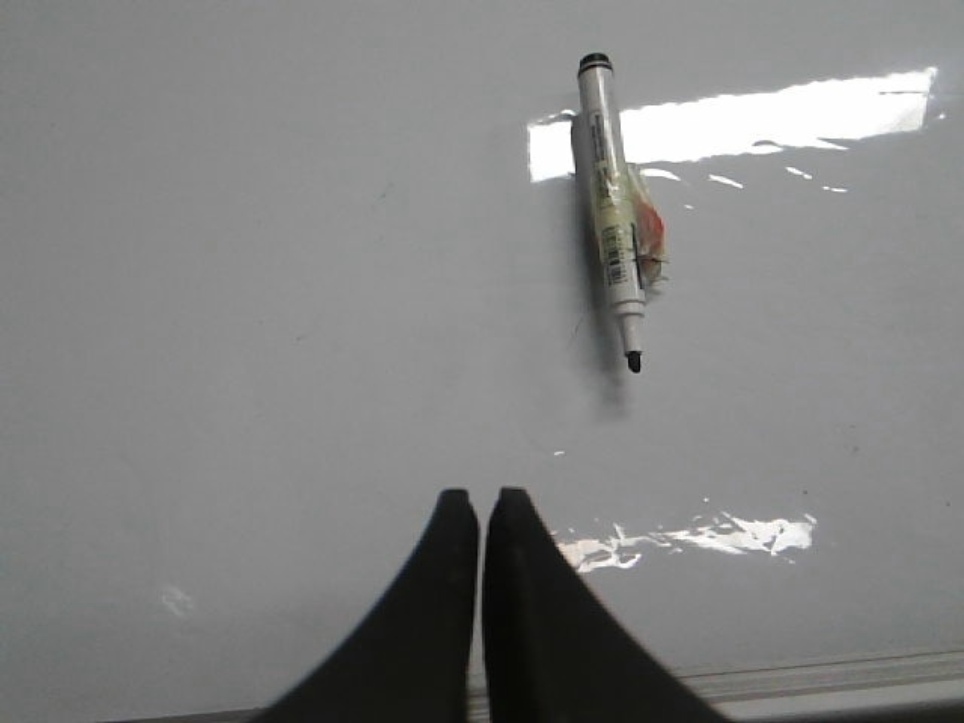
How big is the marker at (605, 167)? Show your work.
Actual size ≈ 13.3 cm
Endpoints: (587, 56), (640, 371)
Size in pixels = √((640 − 587)² + (371 − 56)²) = 319 px
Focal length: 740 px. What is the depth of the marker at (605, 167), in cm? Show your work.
Distance = focal length × actual size ÷ size in pixels = 740 × 13.3 ÷ 319 = 30.9 cm
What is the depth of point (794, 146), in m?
0.325
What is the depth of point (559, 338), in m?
0.299
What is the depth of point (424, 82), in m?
0.343
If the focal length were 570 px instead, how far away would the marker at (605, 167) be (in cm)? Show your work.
Distance = focal length × actual size ÷ size in pixels = 570 × 13.3 ÷ 319 = 23.8 cm
